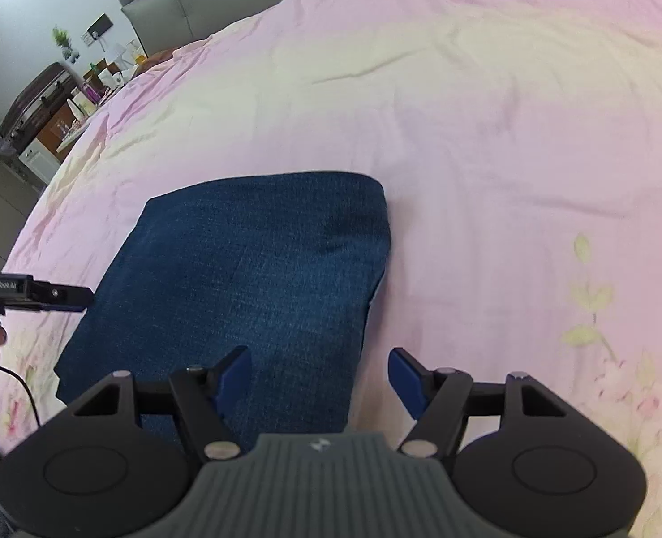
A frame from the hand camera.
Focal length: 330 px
**From the camera's point of view, which is nearer: the surface at x=193, y=325 or the surface at x=199, y=197?**
The surface at x=193, y=325

**Find the distance between the surface at x=262, y=81 and the surface at x=199, y=197.**
Approx. 25.2 cm

**Please determine whether the surface at x=404, y=204 is closer to the camera than the surface at x=262, y=81. Yes or no?**
Yes

**For this image, determine the depth of the surface at x=264, y=424.**
Approx. 15.8 cm

**Between the surface at x=281, y=275 and the surface at x=404, y=204, what's the distance?**
Approx. 10.0 cm

